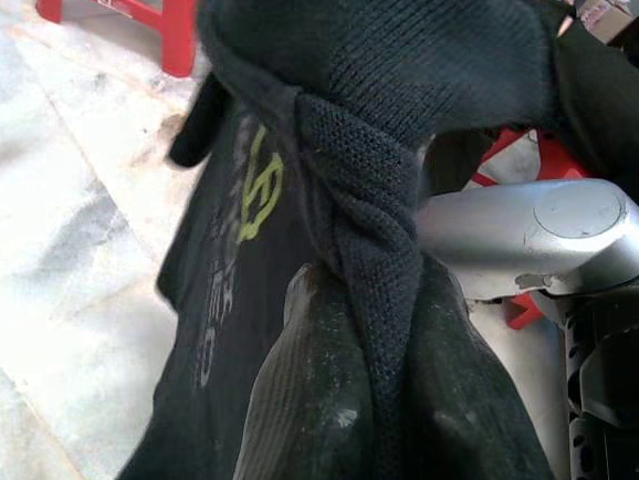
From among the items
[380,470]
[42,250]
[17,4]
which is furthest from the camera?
[17,4]

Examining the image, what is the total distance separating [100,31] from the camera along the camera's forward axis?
1.058 meters

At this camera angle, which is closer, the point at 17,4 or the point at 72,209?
the point at 72,209

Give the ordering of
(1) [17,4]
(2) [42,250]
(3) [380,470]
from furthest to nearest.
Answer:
1. (1) [17,4]
2. (2) [42,250]
3. (3) [380,470]

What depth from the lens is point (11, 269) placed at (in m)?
0.755

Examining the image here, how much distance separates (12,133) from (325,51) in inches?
39.56

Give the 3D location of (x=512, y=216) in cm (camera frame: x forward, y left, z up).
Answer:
(30.0, -13.2, 1.6)

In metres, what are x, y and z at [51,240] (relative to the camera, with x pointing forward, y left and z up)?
(0.802, 0.474, -0.001)

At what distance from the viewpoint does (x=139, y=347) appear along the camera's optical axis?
0.773 metres

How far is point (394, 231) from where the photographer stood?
65 millimetres

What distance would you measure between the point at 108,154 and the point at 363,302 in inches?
38.64

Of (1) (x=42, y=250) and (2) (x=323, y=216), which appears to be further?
(1) (x=42, y=250)

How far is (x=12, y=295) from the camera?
0.737 meters

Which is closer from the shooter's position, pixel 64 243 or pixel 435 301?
pixel 435 301

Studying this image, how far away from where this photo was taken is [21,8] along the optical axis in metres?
0.996

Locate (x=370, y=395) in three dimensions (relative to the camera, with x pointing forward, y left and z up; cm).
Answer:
(6.0, -0.7, -2.1)

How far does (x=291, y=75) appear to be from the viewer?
72 millimetres

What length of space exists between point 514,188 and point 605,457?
0.570ft

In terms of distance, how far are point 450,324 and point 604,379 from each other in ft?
0.794

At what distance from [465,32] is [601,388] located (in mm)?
251

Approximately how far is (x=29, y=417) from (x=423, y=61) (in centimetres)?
80.4

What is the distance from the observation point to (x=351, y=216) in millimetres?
67

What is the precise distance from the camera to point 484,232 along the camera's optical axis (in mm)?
307
